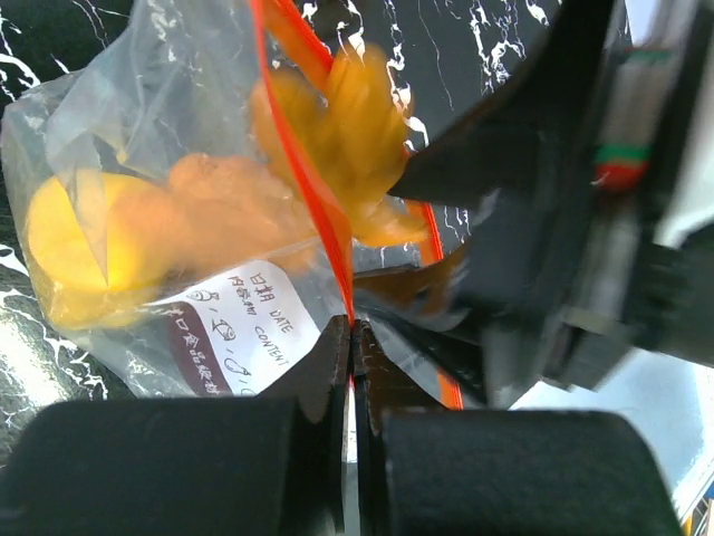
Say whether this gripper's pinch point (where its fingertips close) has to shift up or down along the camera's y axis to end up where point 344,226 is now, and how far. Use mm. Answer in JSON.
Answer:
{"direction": "up", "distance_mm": 33}

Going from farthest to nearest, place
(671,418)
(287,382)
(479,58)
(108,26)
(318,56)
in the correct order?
(671,418), (479,58), (108,26), (318,56), (287,382)

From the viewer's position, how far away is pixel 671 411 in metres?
0.707

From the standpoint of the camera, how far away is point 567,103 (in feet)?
0.396

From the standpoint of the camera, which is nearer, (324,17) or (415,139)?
(324,17)

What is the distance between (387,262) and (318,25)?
210mm

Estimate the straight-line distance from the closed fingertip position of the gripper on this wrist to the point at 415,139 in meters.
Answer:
0.302

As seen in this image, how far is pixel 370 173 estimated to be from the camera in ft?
0.553

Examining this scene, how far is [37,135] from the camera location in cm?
25.7

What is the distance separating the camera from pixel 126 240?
227 millimetres

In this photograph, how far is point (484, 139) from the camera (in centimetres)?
14.7

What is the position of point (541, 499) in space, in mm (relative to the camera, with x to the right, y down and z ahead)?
(13, 16, 31)

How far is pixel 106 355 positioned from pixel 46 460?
30.2cm

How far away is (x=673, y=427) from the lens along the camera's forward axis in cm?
71.3

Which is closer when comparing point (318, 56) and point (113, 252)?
point (318, 56)

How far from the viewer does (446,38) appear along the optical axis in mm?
421

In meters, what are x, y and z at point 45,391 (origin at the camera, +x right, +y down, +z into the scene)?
(-0.204, 0.077, 0.279)

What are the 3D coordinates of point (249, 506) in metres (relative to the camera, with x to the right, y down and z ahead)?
(-0.008, 0.016, 0.030)

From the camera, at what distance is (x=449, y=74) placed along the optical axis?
0.426 metres

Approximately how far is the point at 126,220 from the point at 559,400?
1.758 ft

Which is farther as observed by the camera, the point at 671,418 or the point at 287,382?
the point at 671,418

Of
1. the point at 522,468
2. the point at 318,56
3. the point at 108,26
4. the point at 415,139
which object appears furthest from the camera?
the point at 415,139

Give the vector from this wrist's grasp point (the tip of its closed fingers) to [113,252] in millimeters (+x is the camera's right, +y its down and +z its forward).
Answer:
(-125, -29, 74)

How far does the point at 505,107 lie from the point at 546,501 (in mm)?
127

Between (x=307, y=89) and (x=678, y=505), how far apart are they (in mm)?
937

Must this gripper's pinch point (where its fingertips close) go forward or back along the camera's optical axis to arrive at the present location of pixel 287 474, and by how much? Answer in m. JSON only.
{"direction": "back", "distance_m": 0.114}

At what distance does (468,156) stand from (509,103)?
1.10 inches
